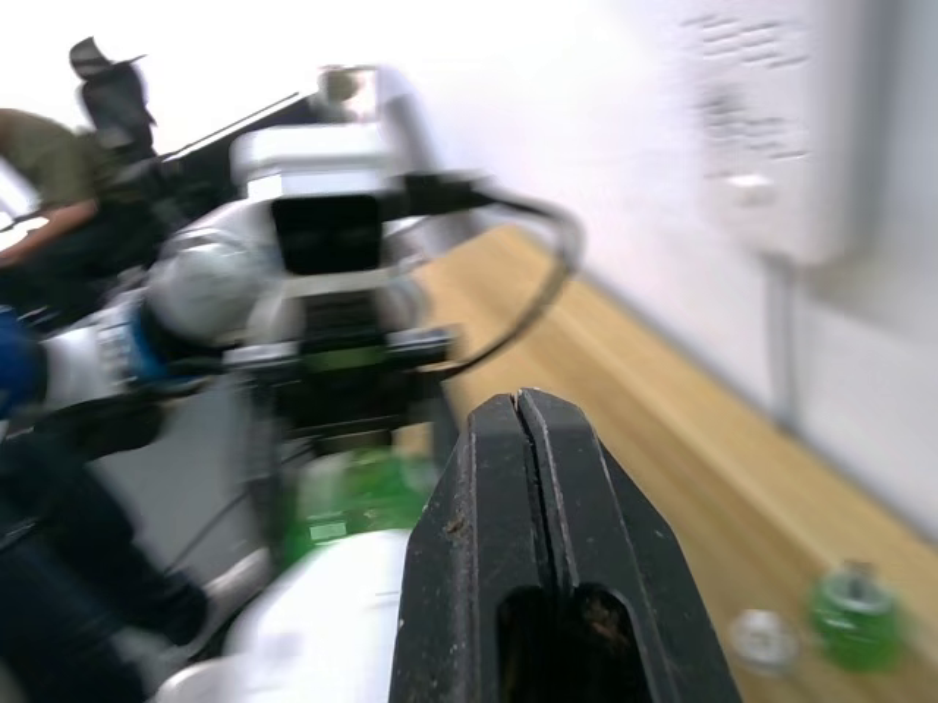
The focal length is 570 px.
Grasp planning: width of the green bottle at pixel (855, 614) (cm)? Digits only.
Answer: 4.6
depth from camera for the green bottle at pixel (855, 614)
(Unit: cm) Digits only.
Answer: 29.6
